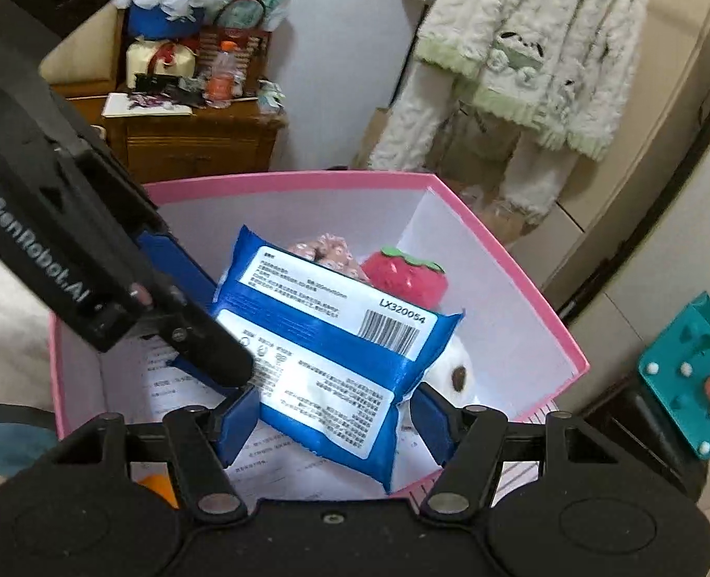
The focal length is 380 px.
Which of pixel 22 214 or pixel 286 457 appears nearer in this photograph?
pixel 22 214

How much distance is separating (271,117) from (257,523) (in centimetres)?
96.7

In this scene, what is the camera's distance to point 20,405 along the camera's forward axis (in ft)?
1.16

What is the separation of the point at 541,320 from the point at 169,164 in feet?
3.01

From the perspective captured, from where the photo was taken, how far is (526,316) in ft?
0.85

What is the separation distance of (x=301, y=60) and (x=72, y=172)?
1.27 meters

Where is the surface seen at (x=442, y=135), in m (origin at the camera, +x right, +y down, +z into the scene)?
(0.320, -0.556, 1.308)

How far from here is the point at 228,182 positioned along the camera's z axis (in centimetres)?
22.9

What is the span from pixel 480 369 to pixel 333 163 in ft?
4.39

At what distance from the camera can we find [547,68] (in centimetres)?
65.3

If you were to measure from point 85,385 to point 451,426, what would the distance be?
0.17 m

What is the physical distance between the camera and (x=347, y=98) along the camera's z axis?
1.29 metres

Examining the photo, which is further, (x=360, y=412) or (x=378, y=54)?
(x=378, y=54)

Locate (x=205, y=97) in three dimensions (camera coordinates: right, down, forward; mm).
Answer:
(-363, -481, 832)

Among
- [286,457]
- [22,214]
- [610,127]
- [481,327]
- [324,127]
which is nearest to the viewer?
[22,214]

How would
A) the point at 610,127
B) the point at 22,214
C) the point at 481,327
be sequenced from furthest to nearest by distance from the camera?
the point at 610,127
the point at 481,327
the point at 22,214

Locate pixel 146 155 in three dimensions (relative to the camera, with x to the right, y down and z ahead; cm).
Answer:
(-50.8, -33.5, 82.0)

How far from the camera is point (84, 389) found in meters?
0.15

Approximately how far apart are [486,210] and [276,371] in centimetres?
95.6

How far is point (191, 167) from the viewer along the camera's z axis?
0.90 meters

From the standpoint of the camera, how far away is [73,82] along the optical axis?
2.368 feet

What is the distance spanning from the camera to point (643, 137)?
2.460 ft

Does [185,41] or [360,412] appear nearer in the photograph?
[360,412]
